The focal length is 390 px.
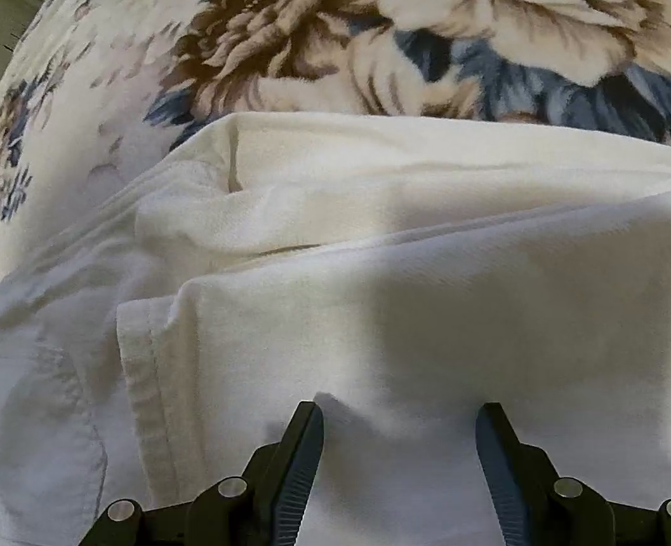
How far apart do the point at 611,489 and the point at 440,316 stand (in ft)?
0.274

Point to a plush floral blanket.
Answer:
(464,7)

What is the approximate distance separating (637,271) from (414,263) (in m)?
0.070

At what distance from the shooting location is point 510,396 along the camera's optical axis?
0.337 feet

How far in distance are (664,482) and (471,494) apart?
7.2 centimetres

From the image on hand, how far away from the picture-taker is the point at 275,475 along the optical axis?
0.074 metres

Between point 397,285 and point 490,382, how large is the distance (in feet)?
0.130

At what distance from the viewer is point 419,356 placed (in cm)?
10.7

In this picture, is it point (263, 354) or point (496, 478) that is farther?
point (263, 354)

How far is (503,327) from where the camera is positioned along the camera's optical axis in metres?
0.101

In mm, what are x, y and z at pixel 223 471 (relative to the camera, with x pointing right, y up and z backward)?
(-41, -67, -119)

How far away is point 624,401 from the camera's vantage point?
0.308 ft

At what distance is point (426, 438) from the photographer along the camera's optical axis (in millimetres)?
107

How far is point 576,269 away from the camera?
0.314 feet

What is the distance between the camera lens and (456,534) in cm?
10.0

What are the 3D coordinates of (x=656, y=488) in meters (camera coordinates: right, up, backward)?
(0.106, -0.072, -0.083)

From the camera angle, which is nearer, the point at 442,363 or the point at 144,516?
the point at 144,516

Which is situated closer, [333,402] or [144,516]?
[144,516]
